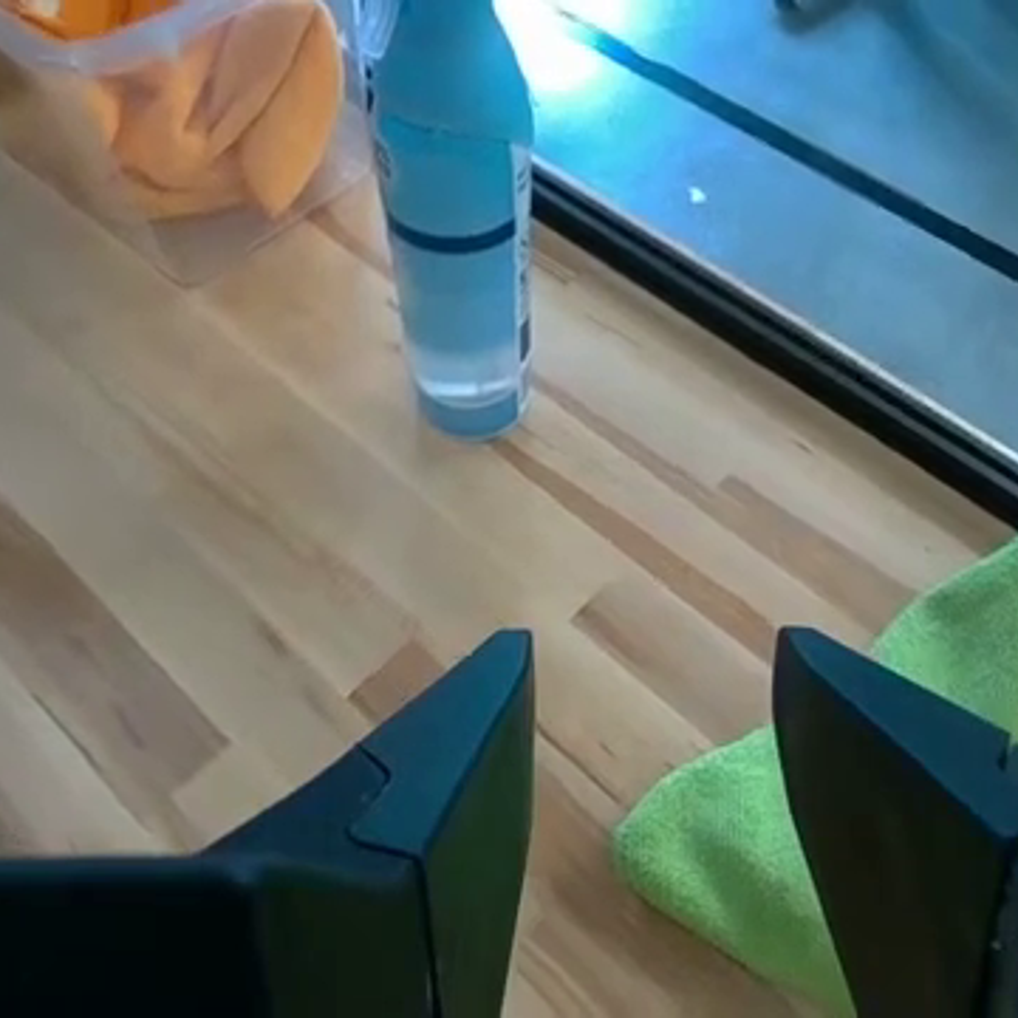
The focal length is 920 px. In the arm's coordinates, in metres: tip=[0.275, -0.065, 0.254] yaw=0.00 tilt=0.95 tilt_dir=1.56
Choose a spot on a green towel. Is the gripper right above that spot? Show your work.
Green towel: pixel (988, 640)
Where the gripper would land: (596, 971)
Gap right in the image ≈ 0.161 m
Gap up in the image ≈ 0.118 m
Image right, in the arm's axes = (cos(yaw), sin(yaw)) = (cos(0.00), sin(0.00)) = (1.000, 0.000)
Image up, in the arm's axes = (-sin(yaw), cos(yaw)) = (0.000, 1.000)
Move = gap right × image right + gap up × image up = 0.161 × (1.000, 0.000) + 0.118 × (0.000, 1.000) = (0.161, 0.118) m
New position = tip + move = (0.275, -0.065) + (0.161, 0.118) = (0.436, 0.053) m
Distance to move = √(0.161² + 0.118²) = 0.200 m
Lined up (within 0.02 m)? 0.200 ≥ 0.02, so no
